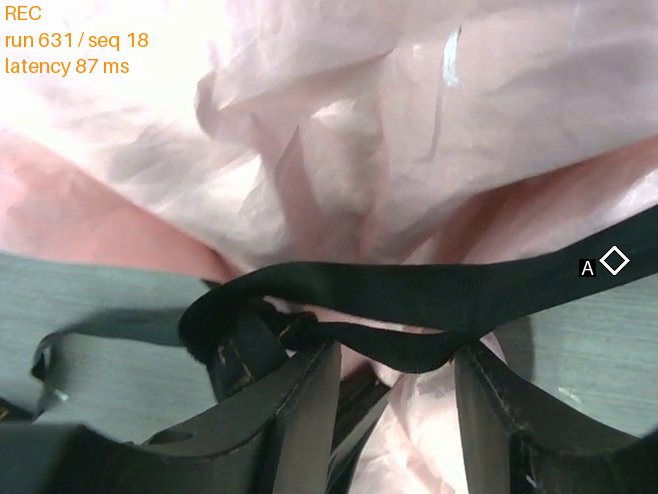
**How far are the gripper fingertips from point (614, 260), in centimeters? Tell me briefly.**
It's 7.1 cm.

